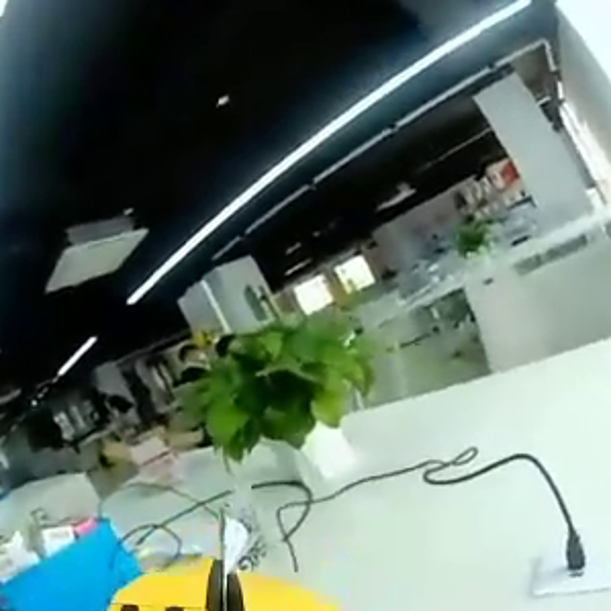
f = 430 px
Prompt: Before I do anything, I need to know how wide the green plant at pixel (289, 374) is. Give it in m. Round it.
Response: approx. 0.20 m

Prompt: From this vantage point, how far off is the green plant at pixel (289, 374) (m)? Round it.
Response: approx. 0.71 m

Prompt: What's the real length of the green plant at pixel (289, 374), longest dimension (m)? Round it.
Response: approx. 0.32 m

